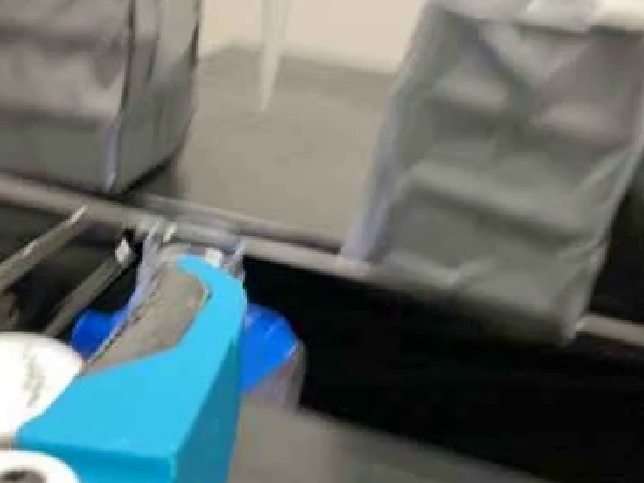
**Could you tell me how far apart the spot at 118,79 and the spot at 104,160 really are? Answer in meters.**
Roughly 0.038 meters.

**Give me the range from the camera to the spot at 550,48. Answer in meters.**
About 0.267 meters.

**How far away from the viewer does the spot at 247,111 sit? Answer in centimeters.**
That's 53.6 centimeters.

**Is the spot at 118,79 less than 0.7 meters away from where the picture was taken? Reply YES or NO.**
YES

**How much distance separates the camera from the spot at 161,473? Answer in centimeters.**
7.0 centimeters, roughly.

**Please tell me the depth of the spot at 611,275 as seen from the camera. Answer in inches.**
It's roughly 13.4 inches from the lens.

